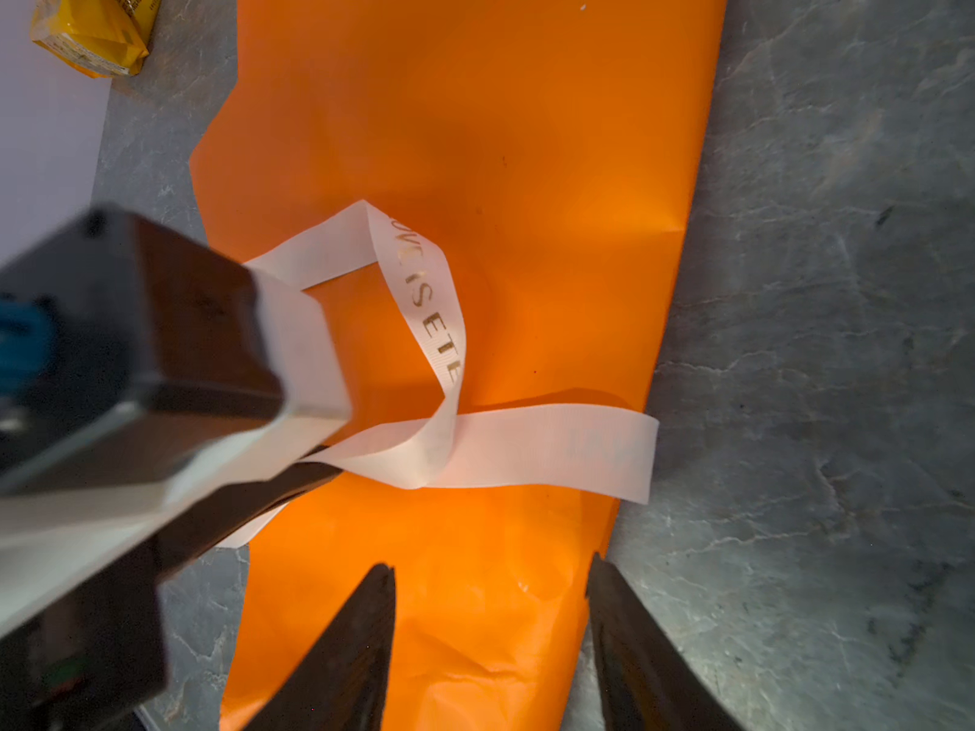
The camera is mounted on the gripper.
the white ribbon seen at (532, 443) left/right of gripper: right
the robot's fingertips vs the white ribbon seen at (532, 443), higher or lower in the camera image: lower
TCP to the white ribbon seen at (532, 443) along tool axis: 0.053 m
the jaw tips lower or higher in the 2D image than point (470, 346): lower
